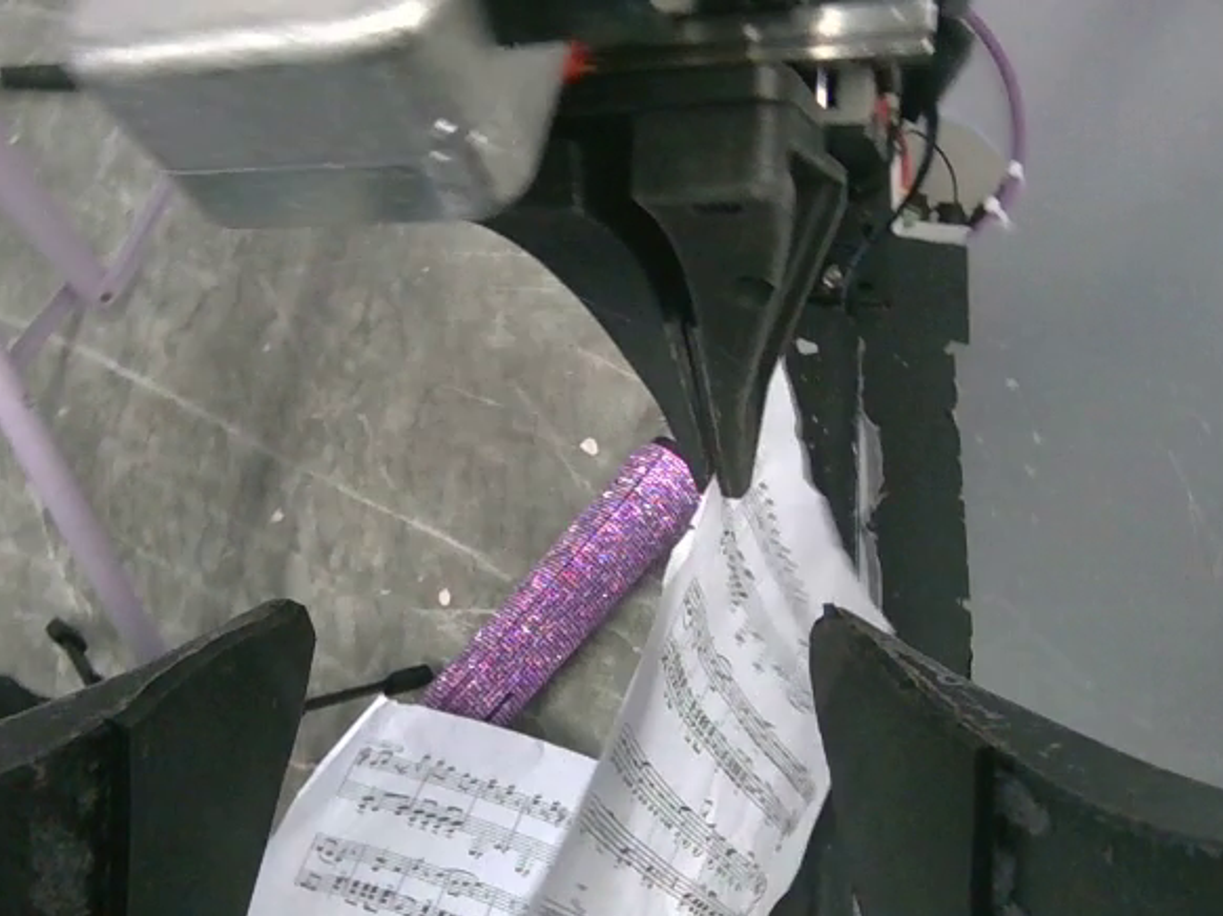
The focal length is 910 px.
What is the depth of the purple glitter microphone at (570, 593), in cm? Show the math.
Actual size ≈ 3.8 cm
Edges: (539, 566), (602, 621)
Apparent size = sqrt((602 - 539)^2 + (621 - 566)^2) = 84 px
Distance from the camera = focal length * actual size / apparent size = 910 * 3.8 / 84 = 41.2 cm
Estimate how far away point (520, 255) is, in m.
0.513
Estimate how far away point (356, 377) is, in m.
0.482
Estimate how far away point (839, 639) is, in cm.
13.0
